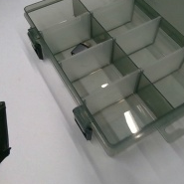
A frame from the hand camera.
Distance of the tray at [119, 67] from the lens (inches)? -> 9.6
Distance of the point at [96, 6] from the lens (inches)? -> 12.1
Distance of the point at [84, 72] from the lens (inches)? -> 9.7
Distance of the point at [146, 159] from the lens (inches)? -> 8.0
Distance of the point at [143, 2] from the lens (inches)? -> 10.2
